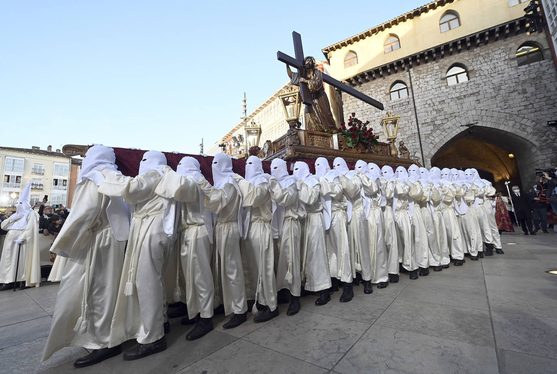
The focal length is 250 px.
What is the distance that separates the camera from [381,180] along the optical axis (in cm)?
425

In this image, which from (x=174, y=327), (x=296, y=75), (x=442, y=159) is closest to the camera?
(x=174, y=327)

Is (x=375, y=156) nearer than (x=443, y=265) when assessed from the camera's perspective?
No

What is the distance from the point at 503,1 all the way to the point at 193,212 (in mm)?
21392

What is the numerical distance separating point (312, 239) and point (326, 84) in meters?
27.5

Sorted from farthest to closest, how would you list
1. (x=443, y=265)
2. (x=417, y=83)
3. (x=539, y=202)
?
(x=417, y=83) → (x=539, y=202) → (x=443, y=265)

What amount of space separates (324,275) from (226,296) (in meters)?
1.31

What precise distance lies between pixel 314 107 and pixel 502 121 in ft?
44.6

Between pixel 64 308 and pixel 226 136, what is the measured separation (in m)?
57.1

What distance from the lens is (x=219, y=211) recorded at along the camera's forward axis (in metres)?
2.87

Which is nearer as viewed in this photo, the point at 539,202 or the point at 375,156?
the point at 375,156

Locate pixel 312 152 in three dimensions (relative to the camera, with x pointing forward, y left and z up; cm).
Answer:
(568, -78, 79)

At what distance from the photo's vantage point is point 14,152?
29.6 m

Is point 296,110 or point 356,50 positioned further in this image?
point 356,50

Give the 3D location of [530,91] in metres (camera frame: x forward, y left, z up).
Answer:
(13.73, -13.82, 5.22)

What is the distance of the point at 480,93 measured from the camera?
48.6ft

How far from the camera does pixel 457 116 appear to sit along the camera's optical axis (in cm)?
1530

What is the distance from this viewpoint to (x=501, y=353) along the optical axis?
1868 mm

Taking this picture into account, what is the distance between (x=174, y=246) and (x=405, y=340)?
100 inches

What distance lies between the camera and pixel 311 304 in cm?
330

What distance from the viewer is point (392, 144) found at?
8.80 m

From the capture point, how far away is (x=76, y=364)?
2.05 m

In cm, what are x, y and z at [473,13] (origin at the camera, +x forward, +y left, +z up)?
(1509, -1179, 1047)
